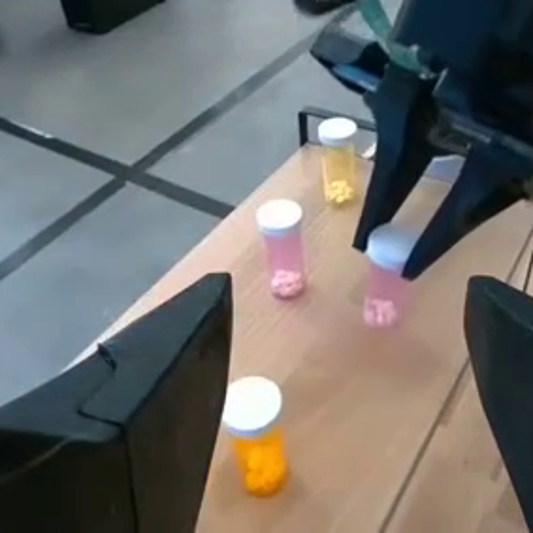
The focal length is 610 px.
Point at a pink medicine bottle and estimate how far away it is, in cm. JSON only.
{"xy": [277, 215], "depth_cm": 35.2}
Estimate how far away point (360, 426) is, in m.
0.310
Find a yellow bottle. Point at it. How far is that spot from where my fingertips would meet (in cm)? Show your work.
Where the fingertips would meet: at (361, 305), depth ≈ 11.0 cm
Yellow bottle: at (253, 392), depth ≈ 26.1 cm
Forward = object depth - fingertip depth = 26.1 - 11.0 = 15.1 cm
Right of the fingertips ≈ -3.2 cm
Down from the fingertips ≈ 6.4 cm
Straight-line distance = √(forward² + right² + down²) = √(15.1² + (-3.2)² + 6.4²) = 16.7 cm
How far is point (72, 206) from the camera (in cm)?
213.4
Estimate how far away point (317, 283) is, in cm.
39.2
